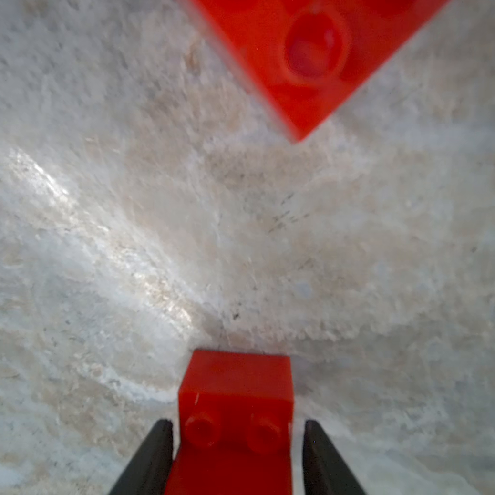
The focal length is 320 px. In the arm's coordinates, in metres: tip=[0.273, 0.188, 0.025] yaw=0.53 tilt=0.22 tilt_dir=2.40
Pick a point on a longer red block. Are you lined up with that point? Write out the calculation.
Longer red block: at (264, 20)
Spot straight below the gripper: (248, 403)
Gap right in the image ≈ 0.003 m
Gap up in the image ≈ 0.091 m
Image right, in the arm's axes = (cos(yaw), sin(yaw)) = (cos(0.53), sin(0.53)) = (0.863, 0.506)
Image up, in the arm's axes = (-sin(yaw), cos(yaw)) = (-0.506, 0.863)
Move = gap right × image right + gap up × image up = 0.003 × (0.863, 0.506) + 0.091 × (-0.506, 0.863) = (-0.043, 0.080) m
Target = tip + move = (0.273, 0.188) + (-0.043, 0.080) = (0.230, 0.268) m
Length of the move = √((-0.043)² + 0.080²) = 0.091 m
Lined up (within 0.02 m)? 0.091 ≥ 0.02, so no
